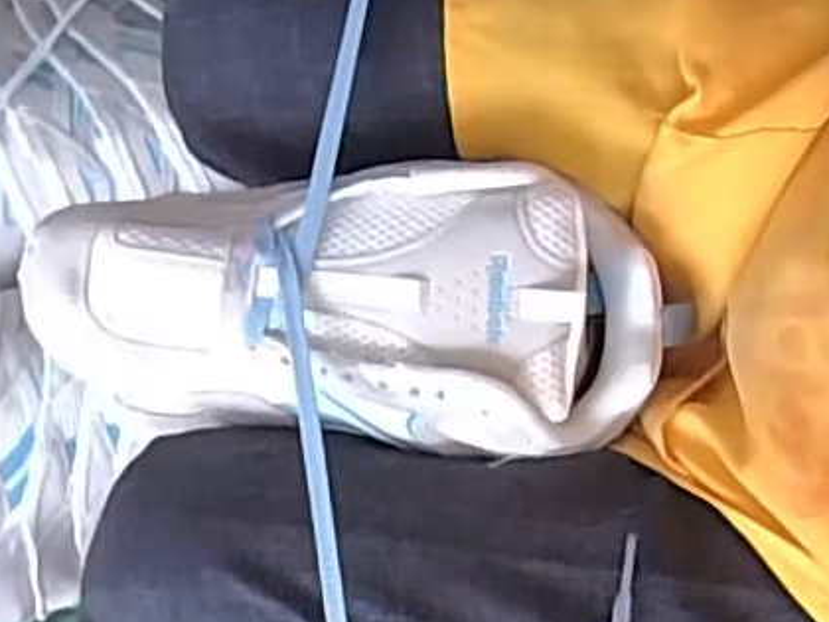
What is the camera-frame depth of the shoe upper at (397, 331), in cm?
41.7
